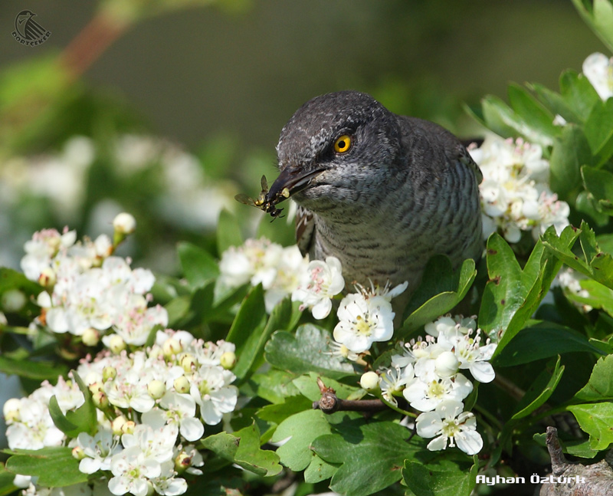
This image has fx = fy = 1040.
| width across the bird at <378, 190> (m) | 0.053 |
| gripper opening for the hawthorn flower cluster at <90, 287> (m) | 0.037 |
